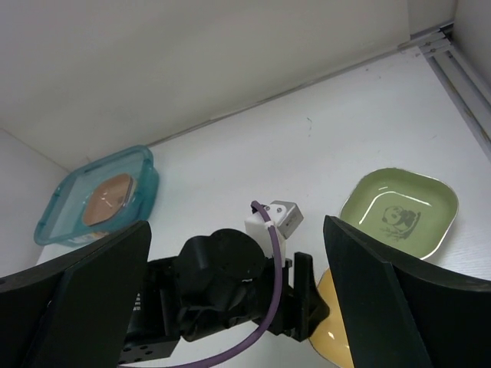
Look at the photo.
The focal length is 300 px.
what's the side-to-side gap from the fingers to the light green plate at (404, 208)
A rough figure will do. Should be 25 centimeters to the right.
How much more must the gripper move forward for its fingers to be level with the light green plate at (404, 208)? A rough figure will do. The light green plate at (404, 208) is 19 centimeters ahead.
